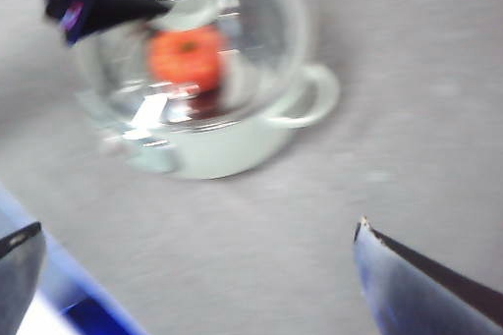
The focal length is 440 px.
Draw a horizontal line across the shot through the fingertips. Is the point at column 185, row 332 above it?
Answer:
no
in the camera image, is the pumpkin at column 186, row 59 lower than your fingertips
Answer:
no
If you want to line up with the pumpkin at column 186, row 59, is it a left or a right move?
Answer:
left
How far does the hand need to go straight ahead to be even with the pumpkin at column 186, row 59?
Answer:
0.345 meters
